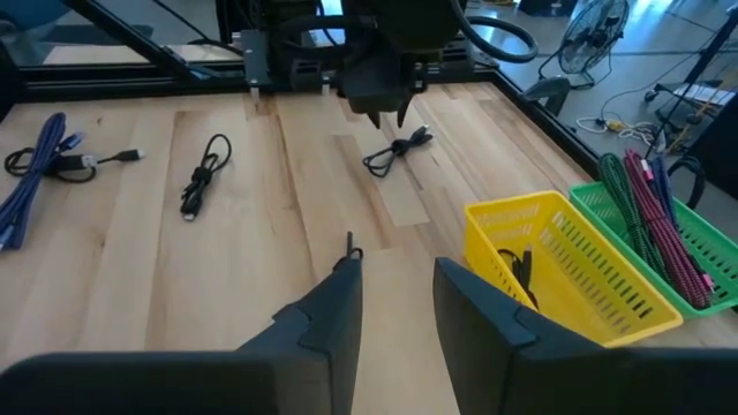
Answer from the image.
pixel x=270, y=332 depth from viewpoint - 0.06 m
camera range to pixel x=32, y=75 - 0.51 m
less depth (pixel x=190, y=105 vs pixel x=398, y=379) - pixel x=398, y=379
pixel x=524, y=262 vs pixel x=213, y=92 nearer - pixel x=524, y=262
pixel x=477, y=321 depth from viewpoint - 0.08 m
